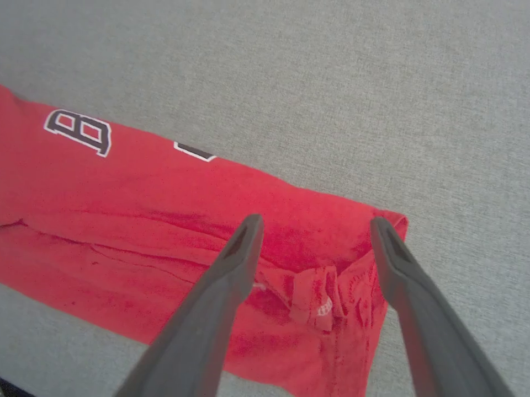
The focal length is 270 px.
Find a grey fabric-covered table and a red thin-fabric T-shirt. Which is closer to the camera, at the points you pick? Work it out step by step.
Grey fabric-covered table: at (449, 110), depth ~ 22.1 cm
Red thin-fabric T-shirt: at (146, 220), depth ~ 19.0 cm
Comparison: 19.0 < 22.1
Closer to the camera: red thin-fabric T-shirt
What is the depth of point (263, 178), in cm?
19.7
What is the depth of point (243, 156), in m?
0.21
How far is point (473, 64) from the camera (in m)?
0.24
